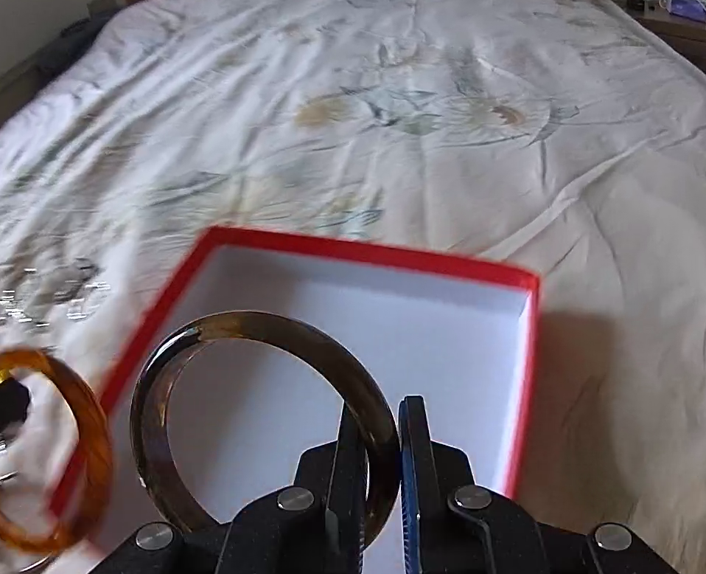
In camera coordinates, the surface at (428, 245) has a depth of 29.6 cm.
Comparing how far the surface at (644, 1) and the surface at (65, 263) are from the camera, the farther is the surface at (644, 1).
The estimated depth of the surface at (606, 91) from the camera is 43.7 cm.
The photo places the surface at (385, 81) at a depth of 52.1 cm.
The surface at (147, 510) is at a depth of 20.7 cm.
The surface at (169, 21) is at a depth of 114.2 cm.
